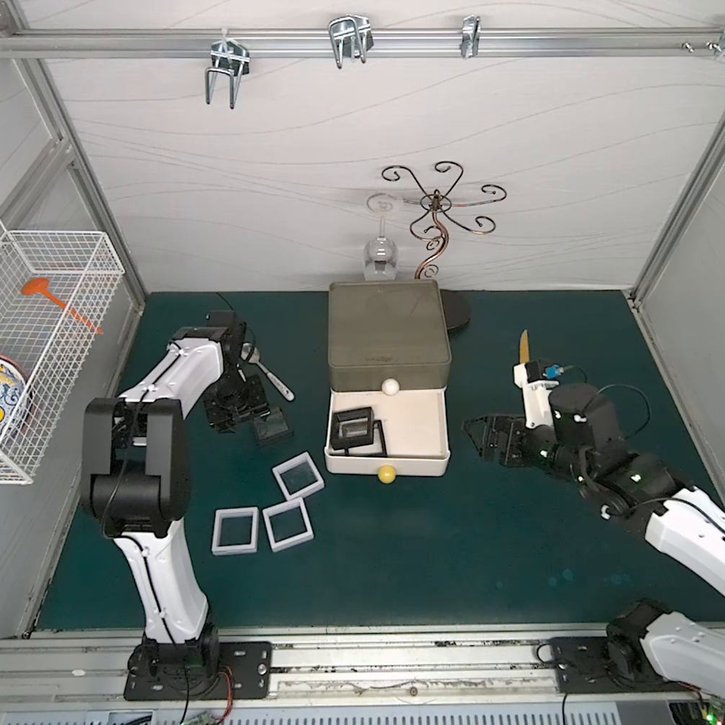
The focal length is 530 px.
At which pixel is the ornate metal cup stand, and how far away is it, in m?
(437, 205), 0.946 m
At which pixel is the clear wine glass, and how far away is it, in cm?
(380, 259), 98.9 cm
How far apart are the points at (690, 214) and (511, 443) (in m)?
0.717
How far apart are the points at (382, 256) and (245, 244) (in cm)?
36.1
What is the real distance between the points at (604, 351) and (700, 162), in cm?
40.9
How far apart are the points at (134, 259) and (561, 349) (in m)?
0.962
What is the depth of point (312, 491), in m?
0.917
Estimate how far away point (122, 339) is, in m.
1.203
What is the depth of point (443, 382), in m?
0.886
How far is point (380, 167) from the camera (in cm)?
100.2
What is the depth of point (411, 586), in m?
0.834
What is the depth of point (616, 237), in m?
1.154
